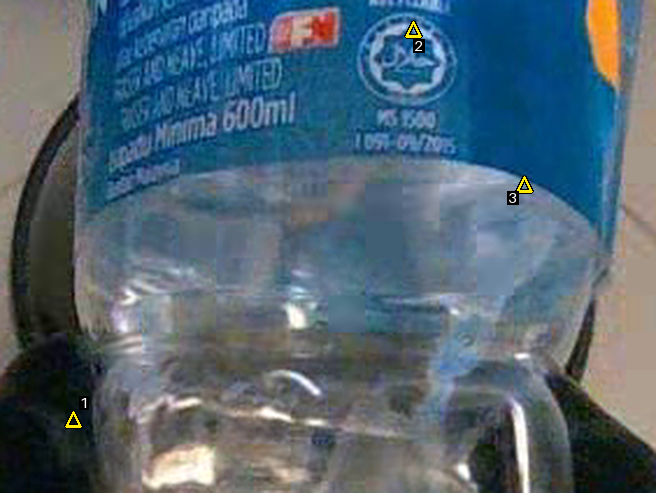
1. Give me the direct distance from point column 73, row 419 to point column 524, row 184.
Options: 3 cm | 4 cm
4 cm
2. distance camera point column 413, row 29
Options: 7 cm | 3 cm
7 cm
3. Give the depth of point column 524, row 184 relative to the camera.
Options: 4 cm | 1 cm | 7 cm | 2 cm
7 cm
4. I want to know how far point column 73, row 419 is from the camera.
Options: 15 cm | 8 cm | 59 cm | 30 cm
8 cm
